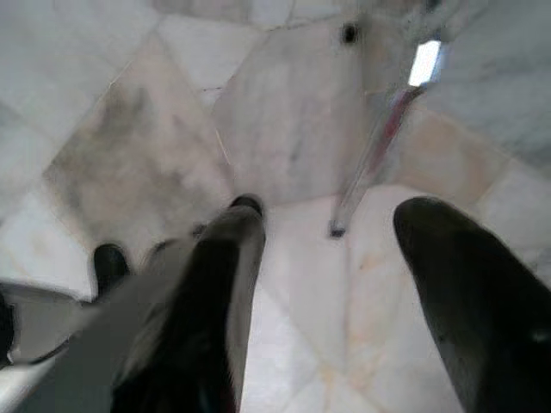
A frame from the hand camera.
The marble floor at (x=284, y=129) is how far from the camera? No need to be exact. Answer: 62 cm
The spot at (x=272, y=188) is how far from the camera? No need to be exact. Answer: 63 cm
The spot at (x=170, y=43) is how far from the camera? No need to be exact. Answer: 62 cm
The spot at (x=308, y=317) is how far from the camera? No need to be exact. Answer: 65 cm
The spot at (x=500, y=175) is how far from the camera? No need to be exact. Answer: 63 cm
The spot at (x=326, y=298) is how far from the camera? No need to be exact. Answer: 65 cm
